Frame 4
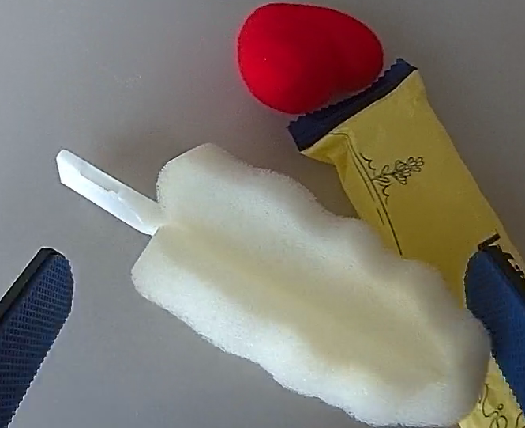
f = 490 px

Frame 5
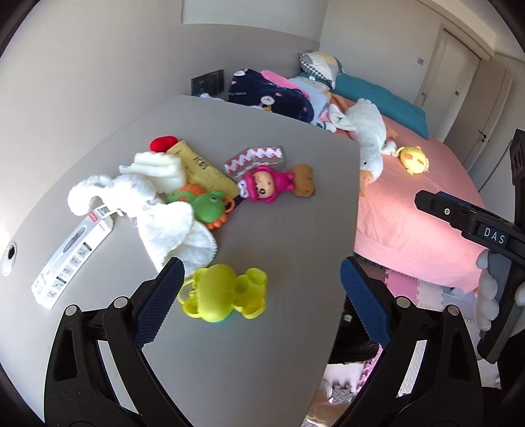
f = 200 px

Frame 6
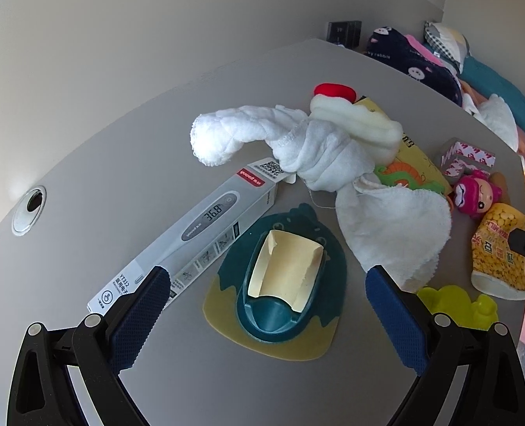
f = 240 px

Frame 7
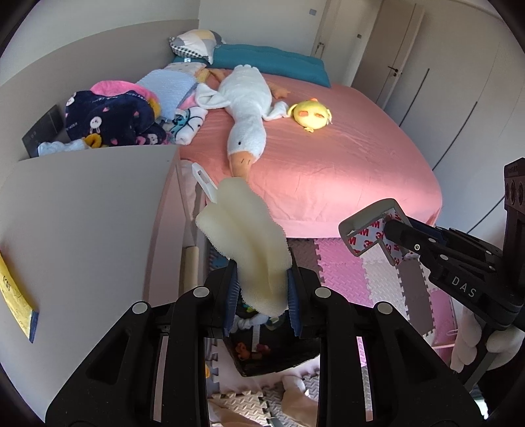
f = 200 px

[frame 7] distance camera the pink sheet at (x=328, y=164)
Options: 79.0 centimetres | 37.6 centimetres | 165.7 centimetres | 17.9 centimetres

79.0 centimetres

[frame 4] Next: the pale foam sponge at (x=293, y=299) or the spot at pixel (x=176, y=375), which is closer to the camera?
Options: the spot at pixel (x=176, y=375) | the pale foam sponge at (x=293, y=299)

the pale foam sponge at (x=293, y=299)

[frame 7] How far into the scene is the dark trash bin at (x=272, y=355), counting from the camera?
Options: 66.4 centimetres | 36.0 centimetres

66.4 centimetres

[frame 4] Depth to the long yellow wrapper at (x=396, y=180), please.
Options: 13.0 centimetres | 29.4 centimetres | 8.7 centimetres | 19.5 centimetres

13.0 centimetres

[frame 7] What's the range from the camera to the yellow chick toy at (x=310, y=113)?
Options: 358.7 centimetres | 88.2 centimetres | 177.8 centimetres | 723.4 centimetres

88.2 centimetres

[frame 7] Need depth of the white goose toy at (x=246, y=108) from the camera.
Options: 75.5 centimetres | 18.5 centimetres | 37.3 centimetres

75.5 centimetres

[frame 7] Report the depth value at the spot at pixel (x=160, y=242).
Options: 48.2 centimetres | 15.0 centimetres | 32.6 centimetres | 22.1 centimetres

22.1 centimetres

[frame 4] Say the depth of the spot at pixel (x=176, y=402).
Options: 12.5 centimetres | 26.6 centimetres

12.5 centimetres

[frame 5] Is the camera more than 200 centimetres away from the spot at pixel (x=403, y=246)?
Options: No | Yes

No

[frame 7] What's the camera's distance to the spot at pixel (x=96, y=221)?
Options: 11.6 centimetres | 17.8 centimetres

17.8 centimetres

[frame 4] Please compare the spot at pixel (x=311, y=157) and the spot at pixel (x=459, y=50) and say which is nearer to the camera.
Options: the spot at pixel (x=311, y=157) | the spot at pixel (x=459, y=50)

the spot at pixel (x=311, y=157)

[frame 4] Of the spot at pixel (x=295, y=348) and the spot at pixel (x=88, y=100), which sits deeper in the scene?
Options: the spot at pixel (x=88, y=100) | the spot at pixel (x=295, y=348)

the spot at pixel (x=88, y=100)

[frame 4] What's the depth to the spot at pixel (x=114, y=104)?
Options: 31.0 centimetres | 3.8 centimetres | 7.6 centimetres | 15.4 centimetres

15.4 centimetres

